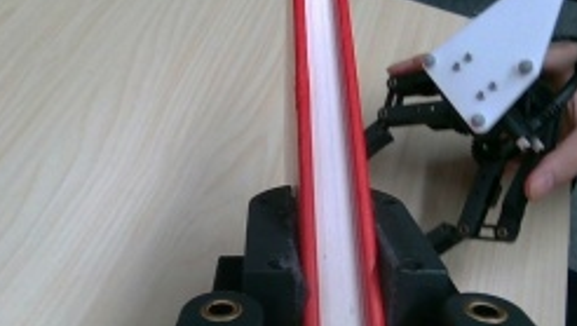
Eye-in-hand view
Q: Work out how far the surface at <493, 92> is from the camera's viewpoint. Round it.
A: 26 centimetres
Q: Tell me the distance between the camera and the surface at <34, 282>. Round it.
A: 31 centimetres
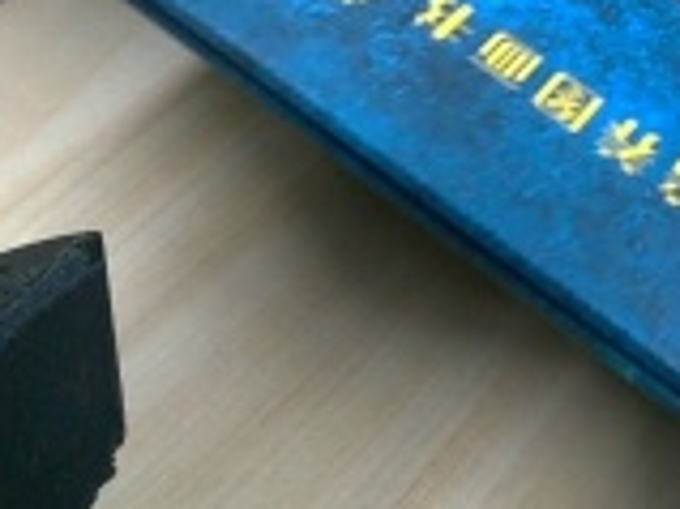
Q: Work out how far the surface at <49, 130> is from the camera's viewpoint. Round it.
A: 16 centimetres
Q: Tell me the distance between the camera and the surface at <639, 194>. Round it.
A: 10 centimetres
